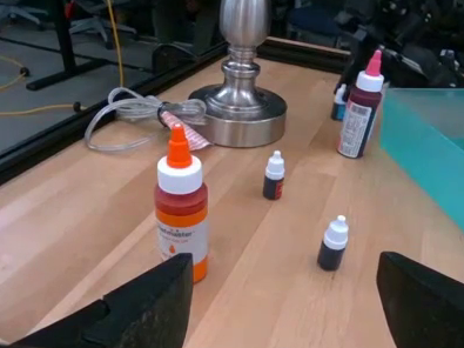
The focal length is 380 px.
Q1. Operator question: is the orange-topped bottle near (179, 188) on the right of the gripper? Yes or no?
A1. no

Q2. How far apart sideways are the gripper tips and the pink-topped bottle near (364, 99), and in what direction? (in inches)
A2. 4.3 inches right

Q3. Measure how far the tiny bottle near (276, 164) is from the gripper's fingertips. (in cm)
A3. 25.5 centimetres

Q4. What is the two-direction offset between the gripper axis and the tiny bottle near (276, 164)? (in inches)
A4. 0.4 inches right, 1.2 inches down

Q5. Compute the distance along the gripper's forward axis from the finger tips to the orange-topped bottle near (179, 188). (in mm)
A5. 125 millimetres

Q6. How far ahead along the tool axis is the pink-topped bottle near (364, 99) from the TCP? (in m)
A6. 0.332 metres

